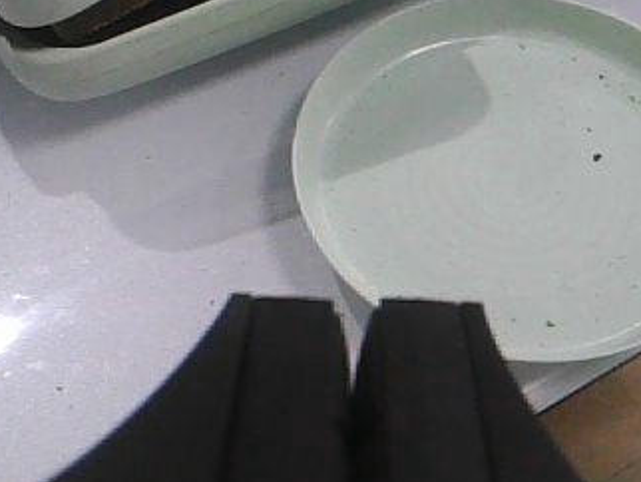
From the look of it, the spot at pixel 315,321 is eleven centimetres from the camera.
Of the spot at pixel 194,363 and the spot at pixel 576,98, the shallower in depth is the spot at pixel 194,363.
In the depth comparison of the spot at pixel 337,411 and the spot at pixel 399,10, the closer one is the spot at pixel 337,411.
